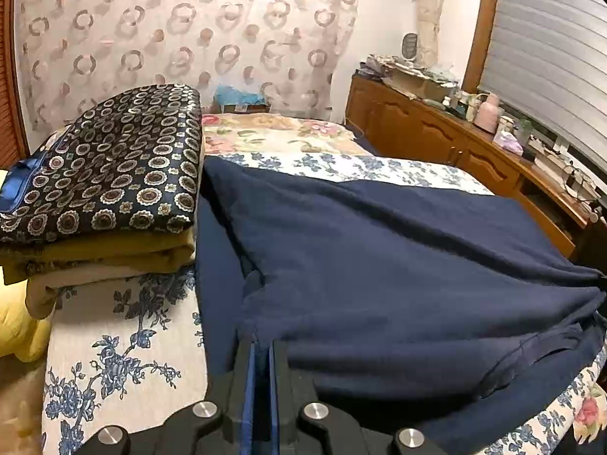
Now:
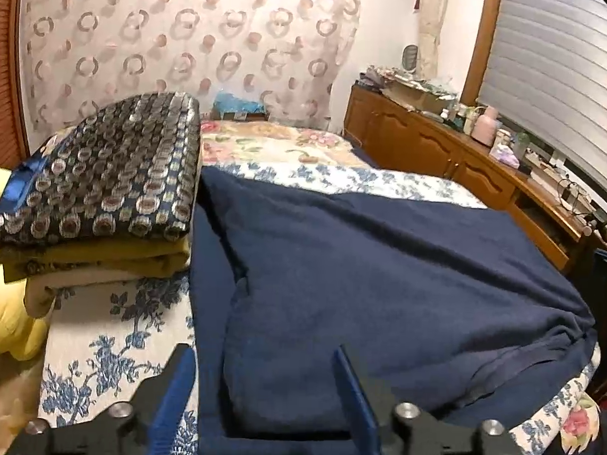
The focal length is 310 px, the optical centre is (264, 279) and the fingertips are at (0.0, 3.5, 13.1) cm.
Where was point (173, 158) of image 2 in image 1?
[174, 149]
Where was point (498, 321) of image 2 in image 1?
[511, 309]
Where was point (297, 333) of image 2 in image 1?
[308, 325]
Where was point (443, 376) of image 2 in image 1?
[461, 366]
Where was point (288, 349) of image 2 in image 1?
[300, 342]
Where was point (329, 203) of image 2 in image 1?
[336, 191]
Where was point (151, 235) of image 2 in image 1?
[153, 228]
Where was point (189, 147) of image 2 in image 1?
[191, 137]
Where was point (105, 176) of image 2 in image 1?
[104, 169]
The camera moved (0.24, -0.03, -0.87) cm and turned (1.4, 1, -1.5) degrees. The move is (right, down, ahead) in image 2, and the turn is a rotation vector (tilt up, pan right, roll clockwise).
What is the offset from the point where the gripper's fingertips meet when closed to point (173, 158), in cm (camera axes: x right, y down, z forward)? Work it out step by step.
Match in image 1: (174, 149)
Lens distortion: too large to triangulate
Depth by eye ~ 21.9 cm
Right of the camera ~ -7.1 cm
Down from the camera ~ -9.3 cm
Offset = (right, down, depth) - fingertips = (-7.1, -9.3, 21.9) - (0.0, 3.5, 13.1) = (-7.1, -12.8, 8.8) cm
Between the fingers? no
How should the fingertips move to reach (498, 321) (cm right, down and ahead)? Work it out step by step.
Match in image 1: (511, 309)
Lens distortion: too large to triangulate
Depth by eye ~ 22.7 cm
Right of the camera ~ 21.9 cm
Down from the camera ~ 3.9 cm
Offset = (right, down, depth) - fingertips = (21.9, 3.9, 22.7) - (0.0, 3.5, 13.1) = (21.9, 0.4, 9.6) cm
Between the fingers? no
